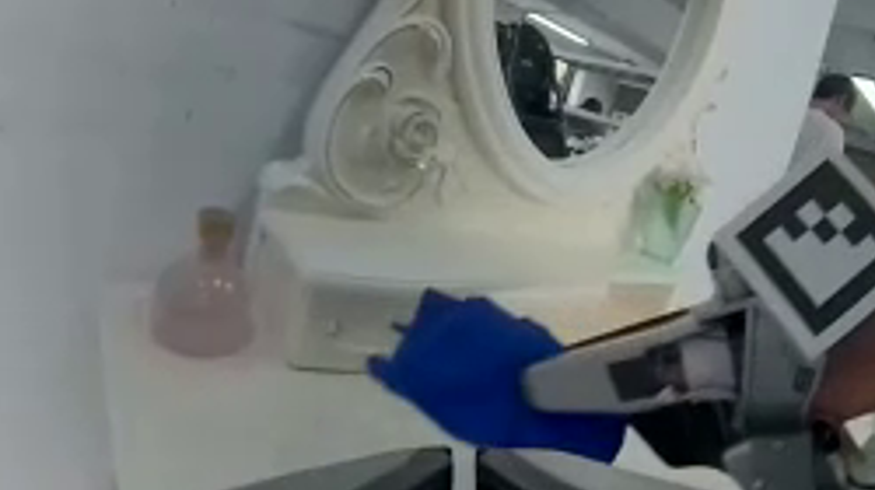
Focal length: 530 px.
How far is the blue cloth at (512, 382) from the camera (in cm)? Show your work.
Actual span ≈ 7.5 cm
Endpoints: (466, 444), (551, 333)
Span in pixels = √((551 - 466)² + (444 - 333)²) = 140 px
Distance = focal length × actual span / span in pixels = 530 × 7.5 / 140 = 28.4 cm
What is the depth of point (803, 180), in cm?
19.6
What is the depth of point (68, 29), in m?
0.348
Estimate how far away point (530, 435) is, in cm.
25.7
